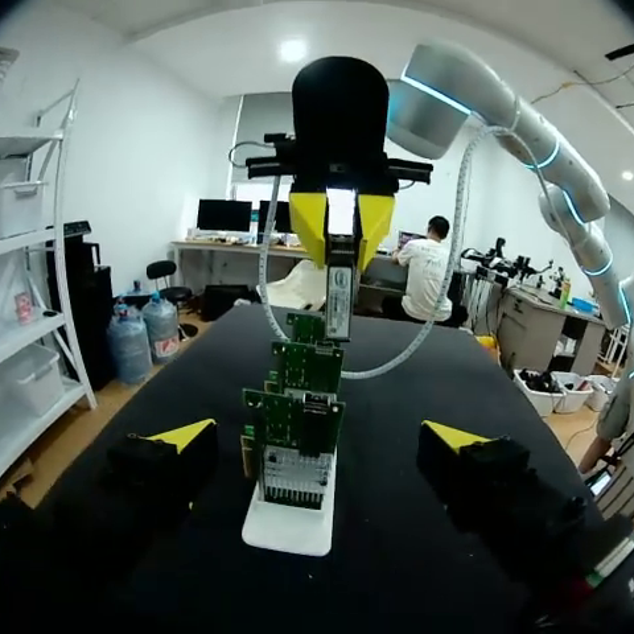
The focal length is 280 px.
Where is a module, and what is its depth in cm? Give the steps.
Pixel: (292, 435)
Endpoints: (251, 410), (344, 410)
Size in the image = 344 − 251 = 93 px
Physical size ≈ 6.0 cm
Distance from the camera = focal length × physical size / size in the image = 280 × 6.0 / 93 = 18.1 cm
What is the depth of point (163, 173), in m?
2.015
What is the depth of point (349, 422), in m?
0.362
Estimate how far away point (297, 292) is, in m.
2.096
